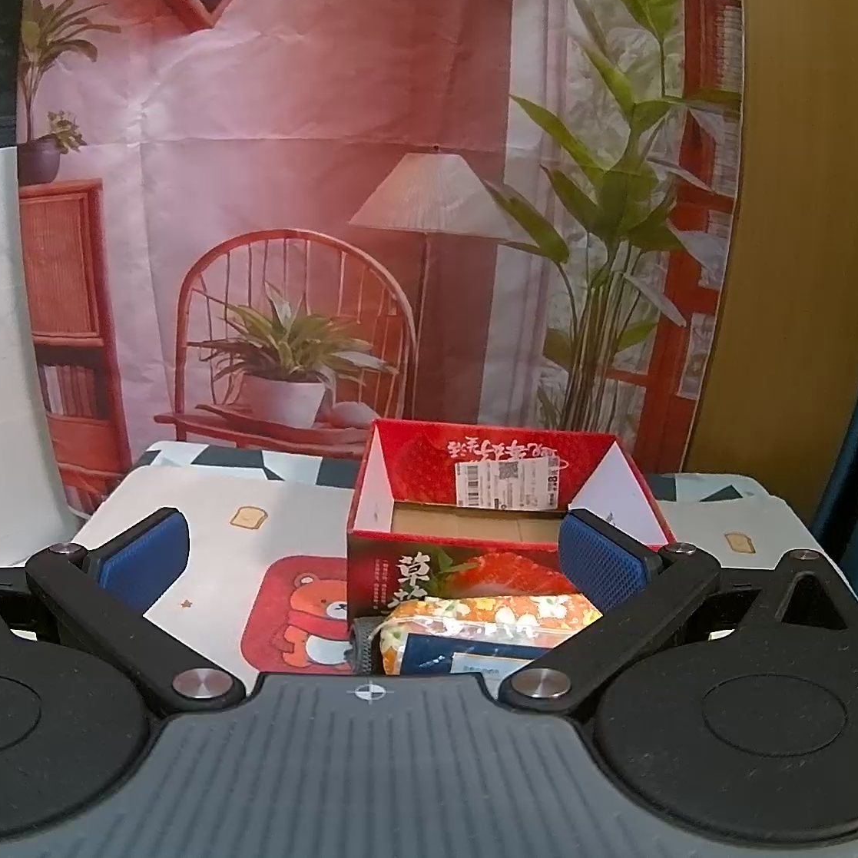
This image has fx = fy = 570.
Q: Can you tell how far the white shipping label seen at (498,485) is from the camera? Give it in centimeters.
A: Roughly 69.0 centimeters from the viewpoint.
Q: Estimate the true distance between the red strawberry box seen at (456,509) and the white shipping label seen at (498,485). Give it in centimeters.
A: Around 6.3 centimeters.
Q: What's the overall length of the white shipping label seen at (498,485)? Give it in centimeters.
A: 12.9 centimeters end to end.
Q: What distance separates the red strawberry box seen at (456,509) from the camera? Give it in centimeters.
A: Approximately 70.6 centimeters.
